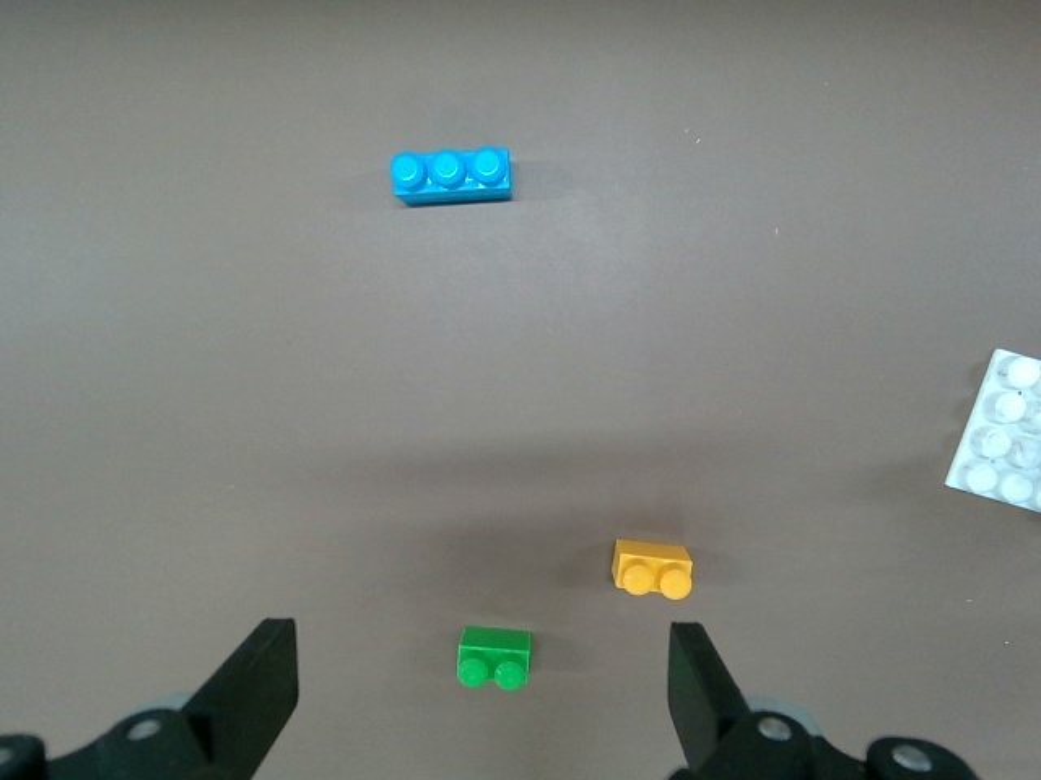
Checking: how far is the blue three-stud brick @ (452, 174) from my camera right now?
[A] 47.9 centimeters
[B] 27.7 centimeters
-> [A]
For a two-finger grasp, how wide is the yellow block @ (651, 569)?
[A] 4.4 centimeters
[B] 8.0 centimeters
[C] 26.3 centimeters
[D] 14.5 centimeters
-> [A]
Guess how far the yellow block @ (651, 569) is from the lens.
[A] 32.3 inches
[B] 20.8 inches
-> [B]
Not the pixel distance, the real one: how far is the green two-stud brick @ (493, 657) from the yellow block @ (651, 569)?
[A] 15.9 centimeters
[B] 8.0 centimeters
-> [A]
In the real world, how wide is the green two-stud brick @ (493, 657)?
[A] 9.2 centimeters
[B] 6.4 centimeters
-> [B]
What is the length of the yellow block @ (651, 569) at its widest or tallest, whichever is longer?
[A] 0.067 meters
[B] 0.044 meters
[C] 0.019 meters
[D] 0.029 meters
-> [A]
